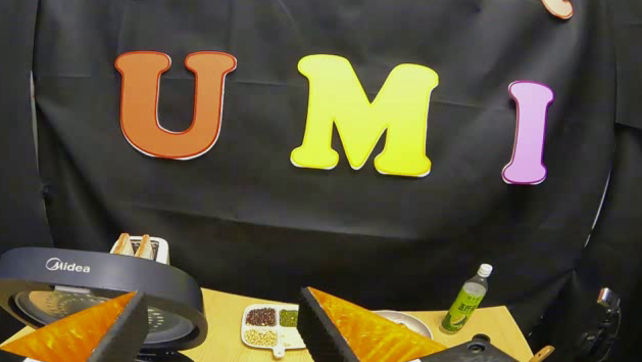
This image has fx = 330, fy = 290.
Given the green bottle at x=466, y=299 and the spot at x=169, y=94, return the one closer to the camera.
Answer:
The green bottle at x=466, y=299.
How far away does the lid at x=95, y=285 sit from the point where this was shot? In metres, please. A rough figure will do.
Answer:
About 0.18 metres.
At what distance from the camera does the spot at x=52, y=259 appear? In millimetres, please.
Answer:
About 176 millimetres.
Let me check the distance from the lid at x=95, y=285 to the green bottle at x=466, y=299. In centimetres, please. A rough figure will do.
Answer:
About 64 centimetres.
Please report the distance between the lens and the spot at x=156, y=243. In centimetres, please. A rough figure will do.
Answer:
About 60 centimetres.
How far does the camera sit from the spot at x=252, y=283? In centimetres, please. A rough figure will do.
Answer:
About 79 centimetres.
